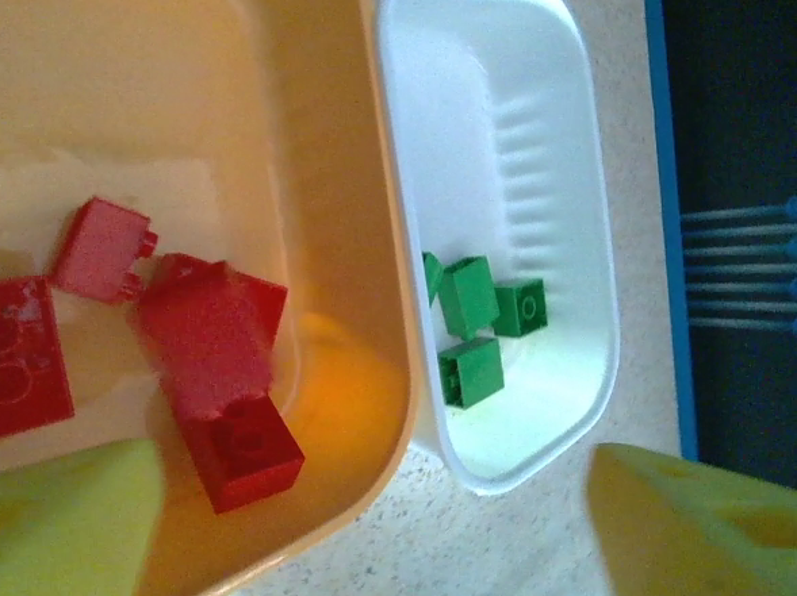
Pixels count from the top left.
To aim the arm at the white tub at pixel (527, 126), jog it 9.6 centimetres right and 0.6 centimetres up.
The camera is separated from the white tub at pixel (527, 126) by 32.9 centimetres.
